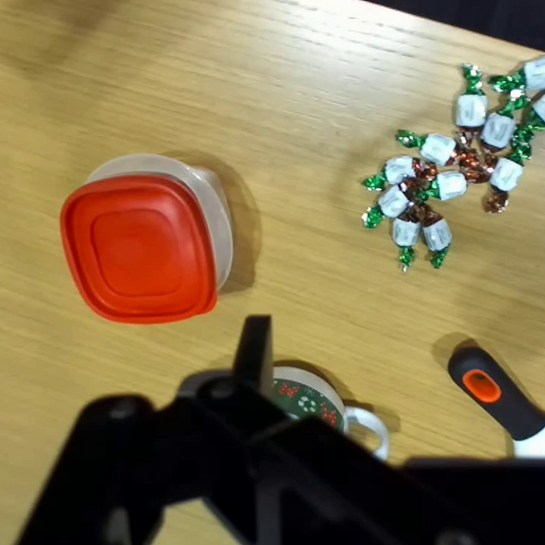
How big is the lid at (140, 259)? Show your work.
Actual size ≈ 11.5 cm
Edge pixels: (122, 175), (154, 323)
Apparent size = √((154 - 122)² + (323 - 175)²) = 151 px
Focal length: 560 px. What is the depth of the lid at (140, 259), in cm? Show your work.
Distance from the camera = focal length × actual size / apparent size = 560 × 11.5 / 151 = 42.6 cm
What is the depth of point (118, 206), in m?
0.401
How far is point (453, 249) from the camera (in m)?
0.455
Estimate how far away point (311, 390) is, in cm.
47.8
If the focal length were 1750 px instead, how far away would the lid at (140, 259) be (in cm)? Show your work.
Distance from the camera = focal length × actual size / apparent size = 1750 × 11.5 / 151 = 133.3 cm
